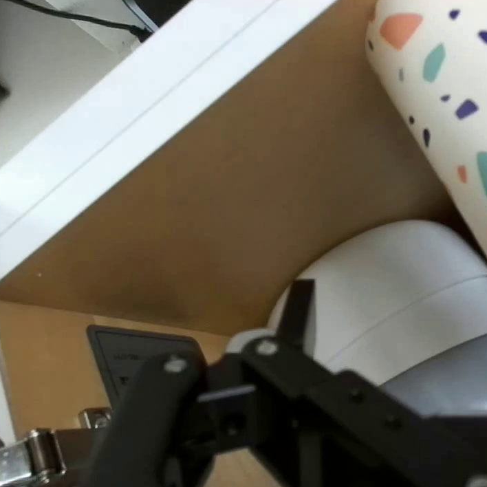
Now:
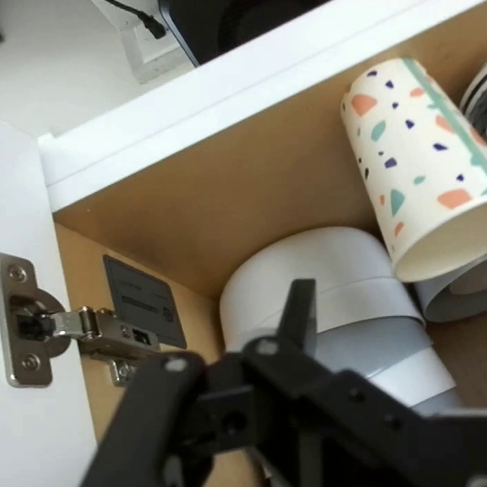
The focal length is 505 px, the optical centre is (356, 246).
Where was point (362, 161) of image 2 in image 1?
[416, 120]
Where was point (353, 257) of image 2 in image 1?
[422, 260]
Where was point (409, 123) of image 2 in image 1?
[486, 35]
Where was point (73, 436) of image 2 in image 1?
out of view
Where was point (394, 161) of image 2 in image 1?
[472, 105]
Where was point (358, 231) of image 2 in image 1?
[424, 223]
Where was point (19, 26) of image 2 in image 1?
[21, 73]
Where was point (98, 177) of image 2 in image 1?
[39, 226]
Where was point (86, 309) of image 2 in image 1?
[37, 433]
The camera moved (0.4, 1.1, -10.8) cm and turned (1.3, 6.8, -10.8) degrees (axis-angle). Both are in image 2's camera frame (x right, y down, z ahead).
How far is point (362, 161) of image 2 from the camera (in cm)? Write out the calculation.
Same point in image 1: (416, 120)
Lens distortion: small
With the camera's turn undone = (416, 120) rotated by (-1.3, -6.8, 10.8) degrees = (377, 141)
Parallax in y = 141 - 161 = -20 px
Pixels from centre = 141 - 246 = -105 px
Depth = (focal length * move down - pixels from centre * move ahead) / parallax = (505 * 1.1 - (-105) * (-10.8)) / (-20) = (555.5 - 1134) / (-20) = -578.5 / (-20) = 28.9 cm
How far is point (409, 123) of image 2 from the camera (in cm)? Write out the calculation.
Same point in image 1: (486, 35)
Lens distortion: small
With the camera's turn undone = (486, 35) rotated by (-1.3, -6.8, 10.8) degrees = (458, 75)
Parallax in x = 458 - 409 = 49 px
Pixels from centre = 458 - 356 = 102 px
Depth = (focal length * move right - pixels from centre * move ahead) / parallax = (505 * 0.4 - 102 * (-10.8)) / 49 = (202 - (-1101.6)) / 49 = 1303.6 / 49 = 26.6 cm
